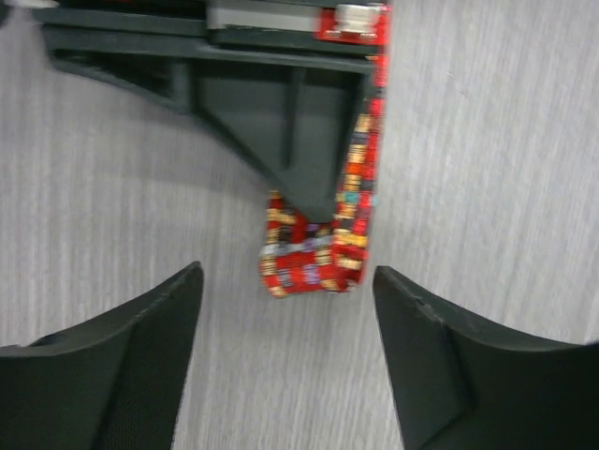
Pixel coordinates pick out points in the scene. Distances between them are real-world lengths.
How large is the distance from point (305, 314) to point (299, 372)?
0.109ft

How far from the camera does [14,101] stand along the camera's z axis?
18.9 centimetres

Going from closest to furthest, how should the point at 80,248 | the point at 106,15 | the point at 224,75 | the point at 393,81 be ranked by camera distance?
the point at 106,15 < the point at 224,75 < the point at 393,81 < the point at 80,248

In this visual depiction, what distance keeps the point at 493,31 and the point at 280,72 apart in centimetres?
11.4

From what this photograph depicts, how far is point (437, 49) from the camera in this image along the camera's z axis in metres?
0.172

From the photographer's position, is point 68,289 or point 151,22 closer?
point 151,22

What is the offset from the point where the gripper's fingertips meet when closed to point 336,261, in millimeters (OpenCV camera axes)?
(18, -4, 2)

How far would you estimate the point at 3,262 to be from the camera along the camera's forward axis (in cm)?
20.1

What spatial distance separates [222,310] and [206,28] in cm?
14.0

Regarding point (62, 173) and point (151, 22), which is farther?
point (62, 173)

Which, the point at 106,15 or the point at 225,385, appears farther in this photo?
the point at 225,385

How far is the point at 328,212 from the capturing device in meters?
0.157

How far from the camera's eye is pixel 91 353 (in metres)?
0.066

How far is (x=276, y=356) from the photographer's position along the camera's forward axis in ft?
0.651

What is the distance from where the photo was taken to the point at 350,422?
0.201 m

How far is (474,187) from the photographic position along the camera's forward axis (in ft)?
0.589

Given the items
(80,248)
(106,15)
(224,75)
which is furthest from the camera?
(80,248)

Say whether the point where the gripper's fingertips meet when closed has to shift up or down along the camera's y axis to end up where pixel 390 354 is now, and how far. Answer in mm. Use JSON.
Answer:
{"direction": "down", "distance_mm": 26}

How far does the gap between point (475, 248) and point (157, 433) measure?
0.159 metres

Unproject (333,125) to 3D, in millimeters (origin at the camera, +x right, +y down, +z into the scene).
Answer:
(12, -38, 136)

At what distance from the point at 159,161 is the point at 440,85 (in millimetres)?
144

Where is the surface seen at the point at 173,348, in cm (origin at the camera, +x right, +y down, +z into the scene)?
(-3.9, 3.7, 11.2)

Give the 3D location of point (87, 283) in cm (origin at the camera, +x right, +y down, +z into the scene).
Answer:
(-11.7, 3.1, 20.0)

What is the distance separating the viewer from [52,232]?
19.7 centimetres

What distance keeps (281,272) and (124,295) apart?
9.7cm

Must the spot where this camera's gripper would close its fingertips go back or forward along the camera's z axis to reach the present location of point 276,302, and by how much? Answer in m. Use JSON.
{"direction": "forward", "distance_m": 0.045}

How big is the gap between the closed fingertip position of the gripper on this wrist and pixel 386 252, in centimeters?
6.0
